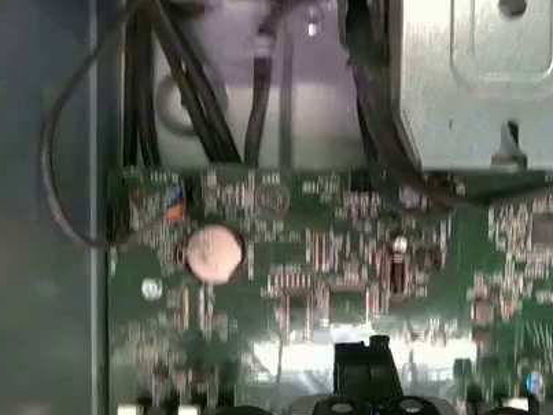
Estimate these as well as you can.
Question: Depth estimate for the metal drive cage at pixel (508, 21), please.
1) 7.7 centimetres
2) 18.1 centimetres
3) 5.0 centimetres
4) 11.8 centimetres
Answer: 4)

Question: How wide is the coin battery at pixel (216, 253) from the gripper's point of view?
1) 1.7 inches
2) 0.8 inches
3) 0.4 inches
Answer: 2)

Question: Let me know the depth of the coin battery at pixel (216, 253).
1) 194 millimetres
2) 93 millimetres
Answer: 1)

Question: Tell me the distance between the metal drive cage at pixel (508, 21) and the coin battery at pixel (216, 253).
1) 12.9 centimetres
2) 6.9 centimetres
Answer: 1)

